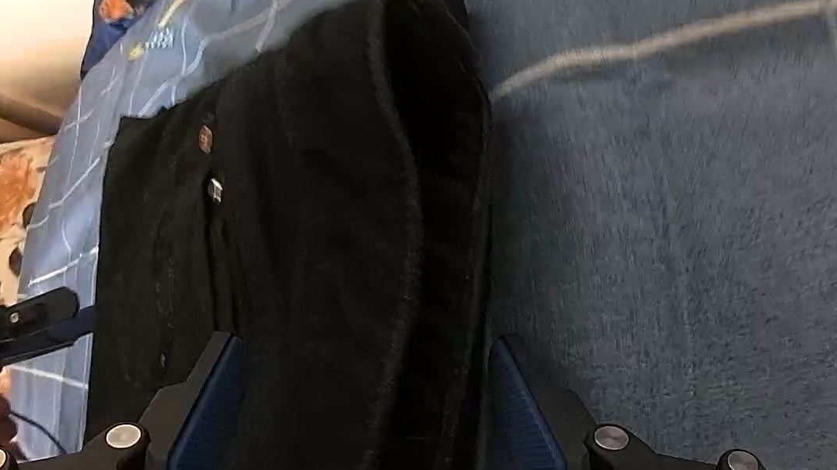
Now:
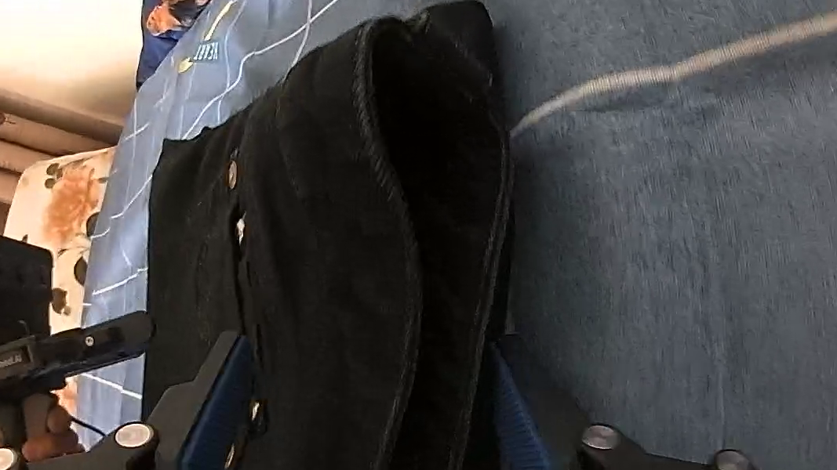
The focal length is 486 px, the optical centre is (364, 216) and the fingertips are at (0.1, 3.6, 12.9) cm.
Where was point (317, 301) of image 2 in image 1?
[309, 256]
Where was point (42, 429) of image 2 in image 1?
out of view
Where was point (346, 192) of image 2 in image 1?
[347, 143]
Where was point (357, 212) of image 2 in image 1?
[358, 162]
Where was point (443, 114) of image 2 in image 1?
[432, 76]
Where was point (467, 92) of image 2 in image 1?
[459, 60]
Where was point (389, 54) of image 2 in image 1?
[398, 18]
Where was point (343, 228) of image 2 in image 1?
[341, 179]
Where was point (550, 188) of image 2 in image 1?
[524, 148]
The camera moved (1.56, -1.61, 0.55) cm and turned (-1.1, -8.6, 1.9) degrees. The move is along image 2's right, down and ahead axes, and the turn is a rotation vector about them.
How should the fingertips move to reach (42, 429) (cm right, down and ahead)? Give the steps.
Match in image 1: out of view, so can't triangulate
Depth by eye ≈ 24.0 cm
Right of the camera ≈ -20.8 cm
Down from the camera ≈ 13.8 cm
Offset = (right, down, depth) - fingertips = (-20.8, 13.8, 24.0) - (0.1, 3.6, 12.9) = (-20.9, 10.2, 11.1) cm
Is that point where the fingertips would close? no
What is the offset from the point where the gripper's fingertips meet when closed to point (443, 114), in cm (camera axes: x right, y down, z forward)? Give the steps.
Match in image 1: (432, 76)
Lens distortion: small
Without the rotation = (432, 76) rotated by (1.1, 8.6, -1.9) degrees = (504, 58)
Shift in x = 504 - 443 = 61 px
Pixels from centre = 504 - 364 = 140 px
Depth = (focal length * move right - pixels from centre * move ahead) / shift = (486 * 1.56 - 140 * 0.55) / 61 = (758.16 - 77) / 61 = 681.16 / 61 = 11.2 cm
Right of the camera = (x - centre x) * depth / focal length = (443 - 364) * 11.2 / 486 = 1.8 cm
Down from the camera = (y - centre y) * depth / focal length = (114 - 216) * 11.2 / 486 = -2.4 cm
Offset = (right, down, depth) - fingertips = (1.8, -2.4, 11.2) - (0.1, 3.6, 12.9) = (1.7, -6.0, -1.7) cm
Is that point where the fingertips would close? no
